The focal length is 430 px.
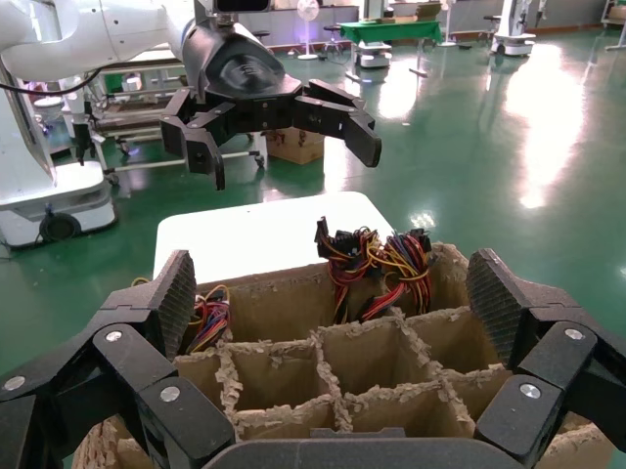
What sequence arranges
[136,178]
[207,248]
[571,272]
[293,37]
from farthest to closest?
1. [293,37]
2. [136,178]
3. [571,272]
4. [207,248]

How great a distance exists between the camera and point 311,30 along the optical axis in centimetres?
760.1

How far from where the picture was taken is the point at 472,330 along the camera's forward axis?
1.551ft

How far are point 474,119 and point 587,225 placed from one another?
185.0 centimetres

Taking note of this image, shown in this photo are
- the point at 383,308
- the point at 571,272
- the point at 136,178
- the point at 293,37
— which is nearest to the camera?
the point at 383,308

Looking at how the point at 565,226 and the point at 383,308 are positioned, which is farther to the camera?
the point at 565,226

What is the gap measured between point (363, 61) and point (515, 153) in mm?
3527

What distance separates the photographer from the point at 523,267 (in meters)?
2.132

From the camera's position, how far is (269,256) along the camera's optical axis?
39.29 inches

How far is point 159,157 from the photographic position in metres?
3.477

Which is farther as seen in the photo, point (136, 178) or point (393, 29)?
point (393, 29)

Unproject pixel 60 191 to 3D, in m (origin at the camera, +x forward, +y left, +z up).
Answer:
(2.212, 1.341, 0.225)

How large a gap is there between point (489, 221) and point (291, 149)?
5.103ft

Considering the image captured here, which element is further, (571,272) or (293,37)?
(293,37)

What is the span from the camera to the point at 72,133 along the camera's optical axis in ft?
7.274

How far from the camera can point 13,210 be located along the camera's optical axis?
2.140 m

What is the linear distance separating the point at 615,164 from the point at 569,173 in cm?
40.9

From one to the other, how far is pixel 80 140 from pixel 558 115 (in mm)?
3996

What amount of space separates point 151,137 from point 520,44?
237.30 inches

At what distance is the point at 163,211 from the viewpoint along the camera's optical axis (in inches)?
105.70

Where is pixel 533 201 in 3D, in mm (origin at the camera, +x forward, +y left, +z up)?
(2681, -1368, 203)

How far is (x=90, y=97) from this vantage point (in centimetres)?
264.1

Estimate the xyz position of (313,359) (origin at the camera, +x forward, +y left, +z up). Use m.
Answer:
(0.429, 0.000, -0.126)
